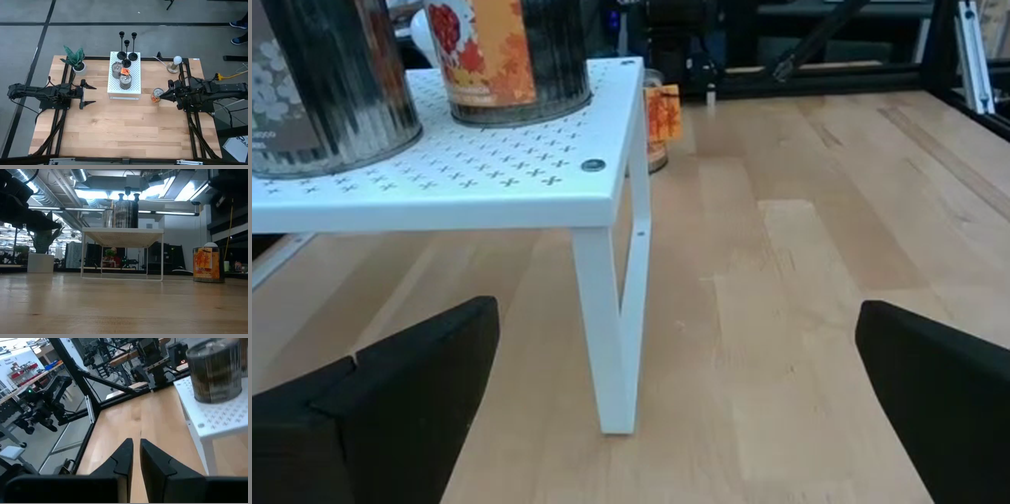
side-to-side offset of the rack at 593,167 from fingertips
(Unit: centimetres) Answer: Left 2.4 centimeters
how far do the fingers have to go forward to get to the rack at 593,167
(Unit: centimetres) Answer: 9.3 centimeters
